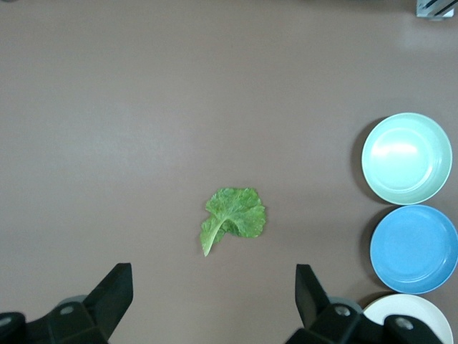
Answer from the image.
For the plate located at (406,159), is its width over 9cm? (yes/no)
yes
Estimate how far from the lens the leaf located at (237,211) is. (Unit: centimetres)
60.4cm
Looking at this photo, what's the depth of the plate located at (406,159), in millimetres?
611mm
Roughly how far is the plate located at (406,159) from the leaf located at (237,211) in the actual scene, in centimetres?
39.1cm
